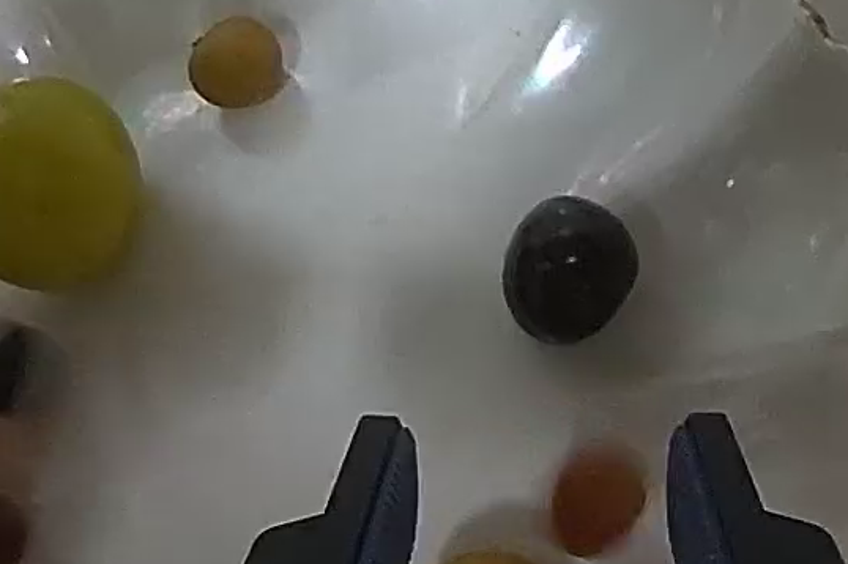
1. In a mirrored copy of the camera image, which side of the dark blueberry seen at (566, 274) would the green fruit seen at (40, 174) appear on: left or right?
Right
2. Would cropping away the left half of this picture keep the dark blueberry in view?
Yes
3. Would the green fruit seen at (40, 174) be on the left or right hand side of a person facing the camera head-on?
Right
